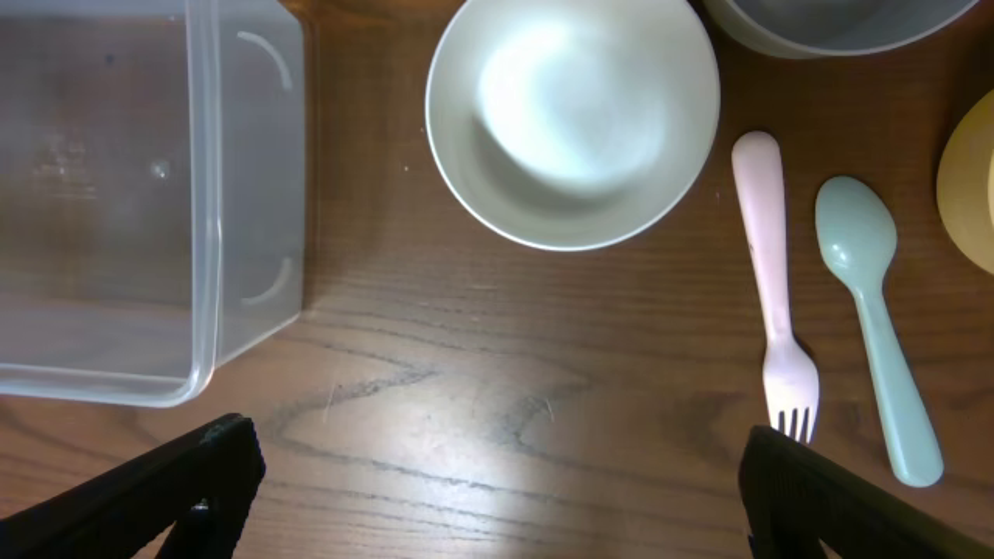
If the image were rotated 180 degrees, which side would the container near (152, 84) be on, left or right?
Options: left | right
right
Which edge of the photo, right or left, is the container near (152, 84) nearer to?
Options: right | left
left
